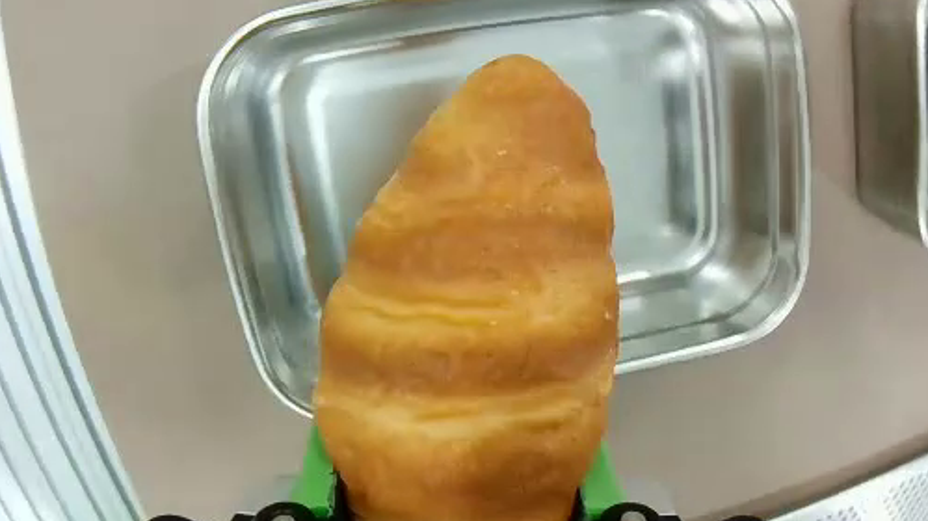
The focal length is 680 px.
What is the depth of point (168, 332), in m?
0.252
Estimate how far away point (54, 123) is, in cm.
22.4
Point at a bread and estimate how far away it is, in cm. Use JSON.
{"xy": [471, 324], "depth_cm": 10.5}
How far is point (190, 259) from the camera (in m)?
0.245
